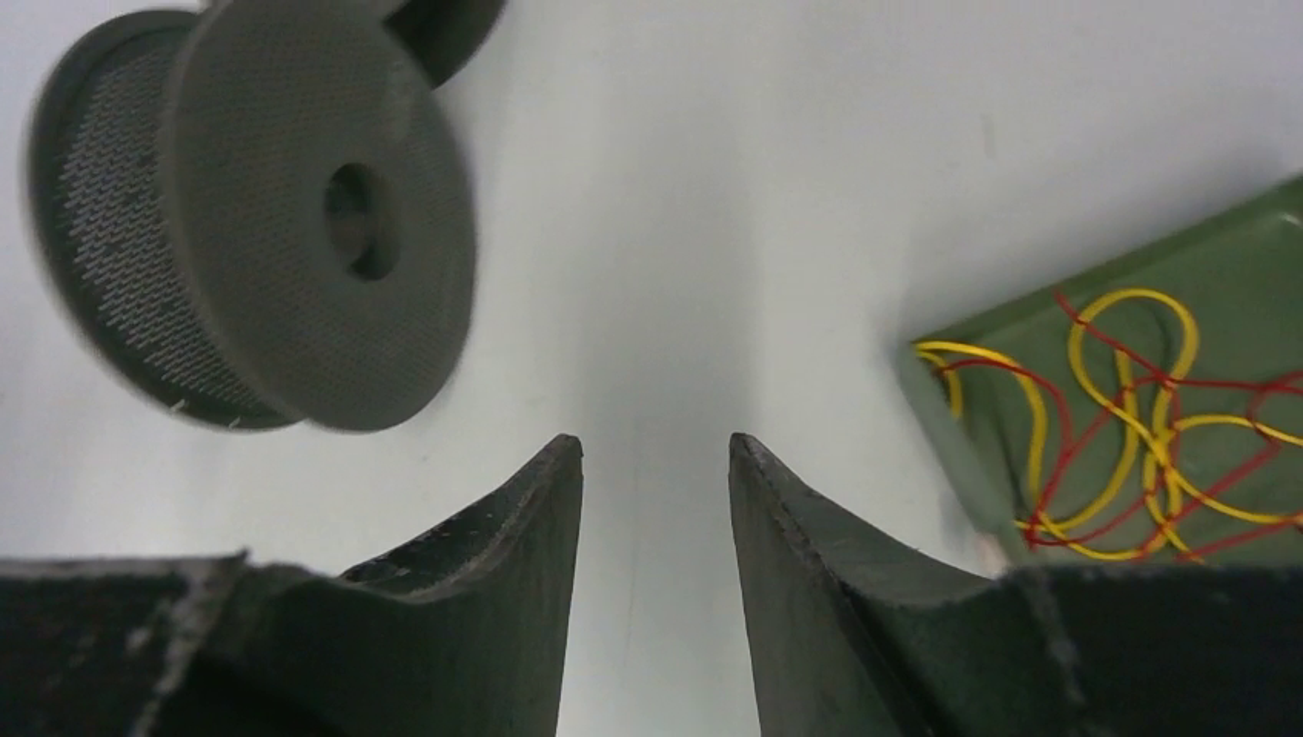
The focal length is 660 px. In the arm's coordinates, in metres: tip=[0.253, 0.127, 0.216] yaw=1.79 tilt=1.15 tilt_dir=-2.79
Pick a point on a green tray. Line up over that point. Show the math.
Green tray: pixel (1245, 246)
Going straight down, the gripper lands at: (768, 495)
Error right in the picture ~ 0.223 m
Error up in the picture ~ 0.110 m
Picture right, in the arm's axes = (cos(yaw), sin(yaw)) = (cos(1.79), sin(1.79)) = (-0.217, 0.976)
Picture up, in the arm's axes = (-sin(yaw), cos(yaw)) = (-0.976, -0.217)
Move = error right * picture right + error up * picture up = 0.223 * (-0.217, 0.976) + 0.110 * (-0.976, -0.217) = (-0.156, 0.194) m
New position = tip + move = (0.253, 0.127) + (-0.156, 0.194) = (0.097, 0.321) m
Distance to move = sqrt((-0.156)**2 + 0.194**2) = 0.249 m
Already lined up (within 0.02 m)? 0.249 >= 0.02, so no
